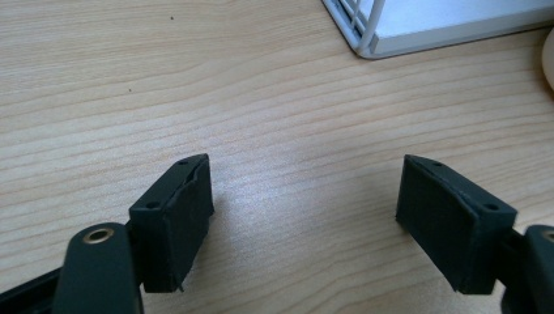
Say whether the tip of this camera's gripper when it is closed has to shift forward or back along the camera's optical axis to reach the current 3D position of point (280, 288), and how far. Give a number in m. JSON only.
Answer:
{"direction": "back", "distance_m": 0.020}

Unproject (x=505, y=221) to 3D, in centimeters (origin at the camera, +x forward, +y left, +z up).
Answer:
(6.1, -4.9, -1.4)

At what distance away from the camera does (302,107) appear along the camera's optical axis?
0.425 ft

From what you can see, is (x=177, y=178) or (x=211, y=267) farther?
(x=211, y=267)

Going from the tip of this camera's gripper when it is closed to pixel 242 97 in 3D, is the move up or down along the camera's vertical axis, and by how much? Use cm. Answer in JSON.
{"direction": "up", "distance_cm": 3.5}

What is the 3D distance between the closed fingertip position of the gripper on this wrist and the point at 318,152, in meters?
0.013

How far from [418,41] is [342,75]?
40 mm

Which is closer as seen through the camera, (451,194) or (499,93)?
(451,194)

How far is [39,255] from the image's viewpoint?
9.8 cm

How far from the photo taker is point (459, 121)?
0.413ft

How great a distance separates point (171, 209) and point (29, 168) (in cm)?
9.3

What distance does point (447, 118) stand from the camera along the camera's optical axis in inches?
4.99

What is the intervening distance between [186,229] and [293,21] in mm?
133

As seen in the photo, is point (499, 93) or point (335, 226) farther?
point (499, 93)

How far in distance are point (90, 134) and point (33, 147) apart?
2.3cm

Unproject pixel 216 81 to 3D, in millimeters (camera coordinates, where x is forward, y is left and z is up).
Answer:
(137, 30, 37)

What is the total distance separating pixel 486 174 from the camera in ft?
0.371

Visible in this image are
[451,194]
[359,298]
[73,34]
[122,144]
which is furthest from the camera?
[73,34]

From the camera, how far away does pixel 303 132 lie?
0.403 feet

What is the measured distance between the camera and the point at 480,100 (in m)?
0.132

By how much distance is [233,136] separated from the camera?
0.122 metres

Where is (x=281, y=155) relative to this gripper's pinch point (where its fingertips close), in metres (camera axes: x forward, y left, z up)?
(0.004, 0.008, 0.008)

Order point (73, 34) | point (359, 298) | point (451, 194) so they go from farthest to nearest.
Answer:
point (73, 34) > point (359, 298) > point (451, 194)

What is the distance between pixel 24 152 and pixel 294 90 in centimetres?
11.9

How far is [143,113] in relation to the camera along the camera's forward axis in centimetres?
12.8

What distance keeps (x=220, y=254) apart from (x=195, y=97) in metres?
0.073

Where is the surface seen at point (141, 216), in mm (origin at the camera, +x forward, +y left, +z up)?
(61, 29, -13)
